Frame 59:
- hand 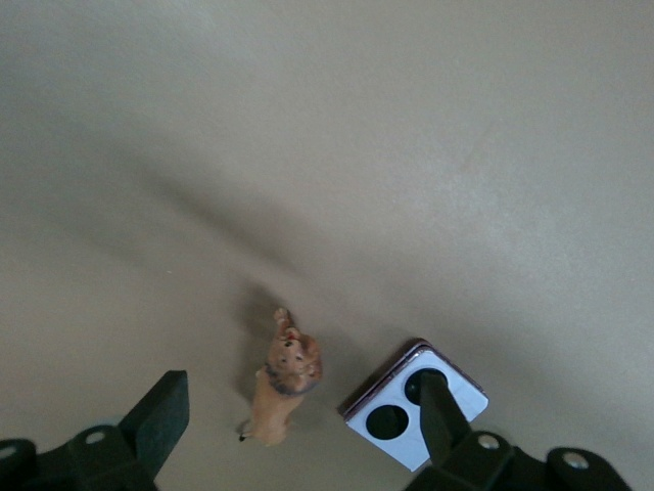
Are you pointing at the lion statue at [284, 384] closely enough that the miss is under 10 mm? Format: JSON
{"answer": false}

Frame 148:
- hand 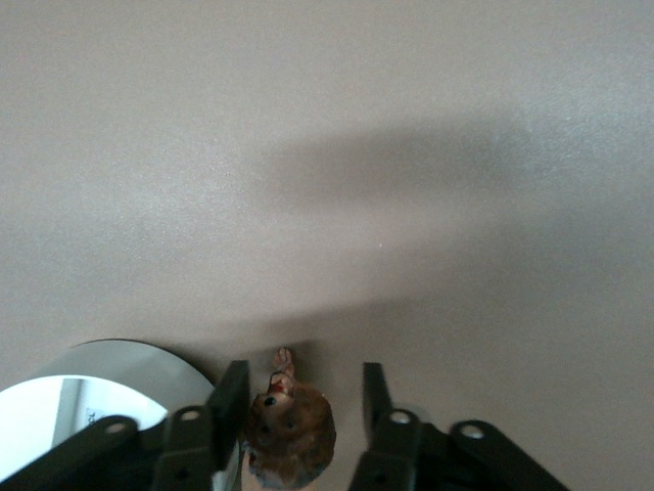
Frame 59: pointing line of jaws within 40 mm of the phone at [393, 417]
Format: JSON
{"answer": false}

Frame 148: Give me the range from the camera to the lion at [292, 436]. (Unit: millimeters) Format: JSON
{"answer_mm": 136}

